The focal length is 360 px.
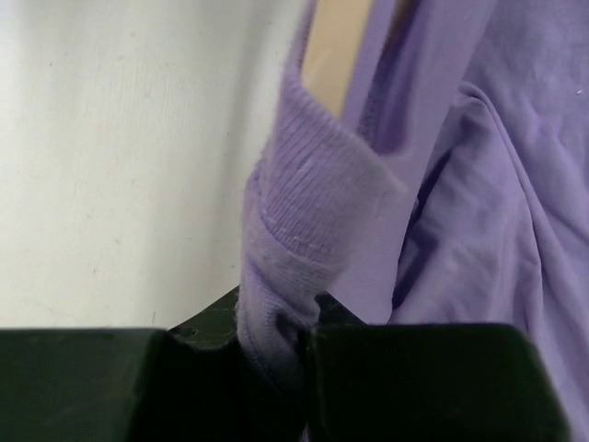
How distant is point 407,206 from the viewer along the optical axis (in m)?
0.186

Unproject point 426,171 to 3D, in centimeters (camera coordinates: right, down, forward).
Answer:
(7.1, -3.0, 19.8)

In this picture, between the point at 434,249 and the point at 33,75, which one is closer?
the point at 434,249

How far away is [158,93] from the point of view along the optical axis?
10.77 inches

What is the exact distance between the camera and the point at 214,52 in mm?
261

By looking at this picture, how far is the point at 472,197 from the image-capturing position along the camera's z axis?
0.190 metres

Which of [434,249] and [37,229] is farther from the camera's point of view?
[37,229]

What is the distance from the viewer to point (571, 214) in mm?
199

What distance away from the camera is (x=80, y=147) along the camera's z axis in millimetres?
293

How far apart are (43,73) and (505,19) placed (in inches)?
13.45

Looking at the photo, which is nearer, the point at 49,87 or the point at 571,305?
the point at 571,305

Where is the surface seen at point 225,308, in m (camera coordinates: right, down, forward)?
(-0.018, 0.021, 0.091)

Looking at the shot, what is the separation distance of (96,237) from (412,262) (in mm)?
249

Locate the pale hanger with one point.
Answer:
[336,47]

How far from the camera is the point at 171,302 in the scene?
11.07 inches

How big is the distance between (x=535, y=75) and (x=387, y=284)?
0.466ft

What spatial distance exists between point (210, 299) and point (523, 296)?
0.678 ft

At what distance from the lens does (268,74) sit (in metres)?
0.252
